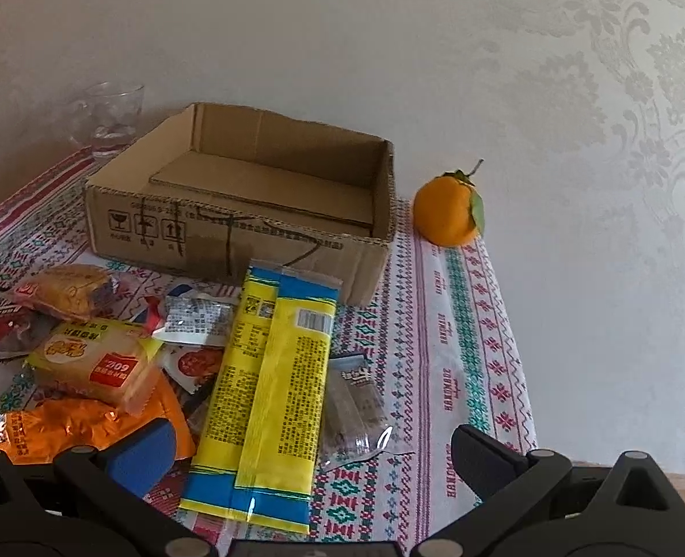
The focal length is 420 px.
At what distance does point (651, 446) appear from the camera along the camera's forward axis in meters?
0.846

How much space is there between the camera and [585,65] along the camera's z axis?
0.437 metres

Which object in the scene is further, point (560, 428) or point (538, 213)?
point (560, 428)

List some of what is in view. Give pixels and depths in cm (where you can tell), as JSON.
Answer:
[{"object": "crinkled orange wrapper", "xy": [70, 425], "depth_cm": 18.7}, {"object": "empty cardboard box", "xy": [213, 230], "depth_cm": 30.9}, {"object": "wrapped bread slice", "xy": [94, 367], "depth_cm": 21.1}, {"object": "glass mug", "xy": [110, 118]}, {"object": "leaf", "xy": [477, 209], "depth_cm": 46.2}]

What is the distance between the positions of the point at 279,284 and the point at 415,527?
187mm

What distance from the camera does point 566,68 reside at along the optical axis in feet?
1.456

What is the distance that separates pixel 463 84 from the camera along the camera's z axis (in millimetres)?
478

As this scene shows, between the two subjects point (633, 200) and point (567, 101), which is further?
point (633, 200)

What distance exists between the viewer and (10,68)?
0.465 metres

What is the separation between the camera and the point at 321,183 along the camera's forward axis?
51.9 cm

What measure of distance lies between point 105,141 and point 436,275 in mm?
435

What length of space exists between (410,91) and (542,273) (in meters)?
0.336

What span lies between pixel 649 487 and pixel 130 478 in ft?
0.404

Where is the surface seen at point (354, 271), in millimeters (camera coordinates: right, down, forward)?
(9, -6, 324)

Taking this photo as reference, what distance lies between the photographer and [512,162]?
1.729 feet

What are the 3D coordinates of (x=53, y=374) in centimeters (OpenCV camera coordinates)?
(-17.1, 5.3, 20.7)

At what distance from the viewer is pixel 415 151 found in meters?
0.534

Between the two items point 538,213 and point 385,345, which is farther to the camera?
point 538,213
